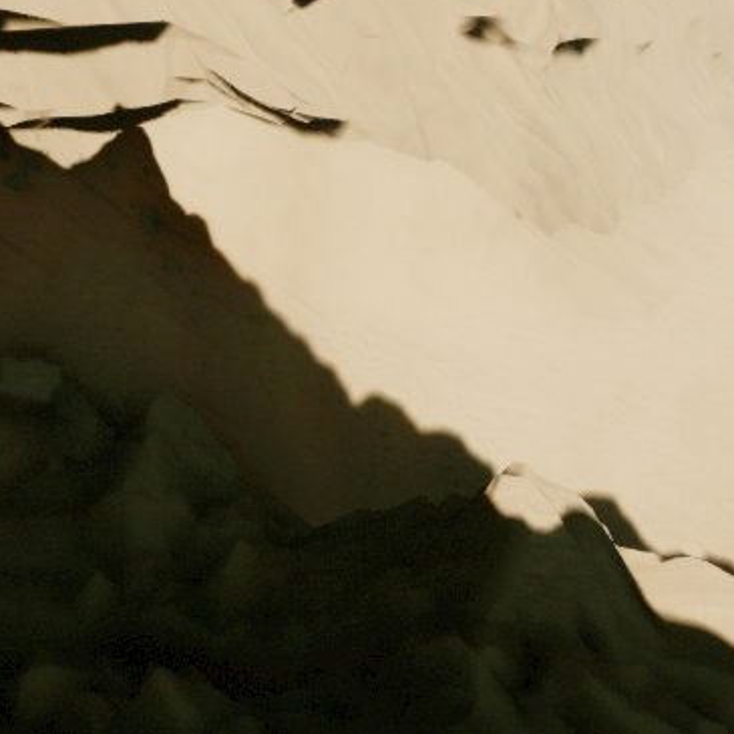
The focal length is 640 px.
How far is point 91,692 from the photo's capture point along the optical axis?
836cm

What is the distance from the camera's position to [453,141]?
80.4 ft

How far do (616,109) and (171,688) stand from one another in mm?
30677

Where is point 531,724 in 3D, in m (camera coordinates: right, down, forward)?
(1.82, 4.06, 7.31)

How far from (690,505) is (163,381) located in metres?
21.2

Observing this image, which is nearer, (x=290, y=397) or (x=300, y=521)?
(x=300, y=521)

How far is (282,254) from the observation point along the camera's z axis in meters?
22.2

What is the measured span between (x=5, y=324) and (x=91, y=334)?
2.13 metres

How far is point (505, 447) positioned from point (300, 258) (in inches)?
404

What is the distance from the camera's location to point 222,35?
18700 mm

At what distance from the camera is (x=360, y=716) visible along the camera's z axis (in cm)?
766

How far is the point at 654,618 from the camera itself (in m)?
9.56

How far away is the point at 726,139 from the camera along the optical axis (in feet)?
131

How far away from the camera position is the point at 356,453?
21.4 m

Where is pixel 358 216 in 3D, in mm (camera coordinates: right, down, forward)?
(-443, -5363, 23782)

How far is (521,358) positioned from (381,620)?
62.0 ft

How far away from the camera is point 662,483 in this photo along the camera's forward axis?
26671 millimetres

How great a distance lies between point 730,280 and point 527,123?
13.7m

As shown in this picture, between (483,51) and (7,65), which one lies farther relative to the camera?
(483,51)

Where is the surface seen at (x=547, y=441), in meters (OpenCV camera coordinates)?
(6.71, 2.93, 25.44)

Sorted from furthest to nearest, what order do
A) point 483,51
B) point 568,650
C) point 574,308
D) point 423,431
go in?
point 574,308 → point 483,51 → point 423,431 → point 568,650

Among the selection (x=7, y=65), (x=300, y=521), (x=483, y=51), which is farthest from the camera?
(x=483, y=51)

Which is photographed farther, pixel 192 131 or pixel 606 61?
pixel 606 61
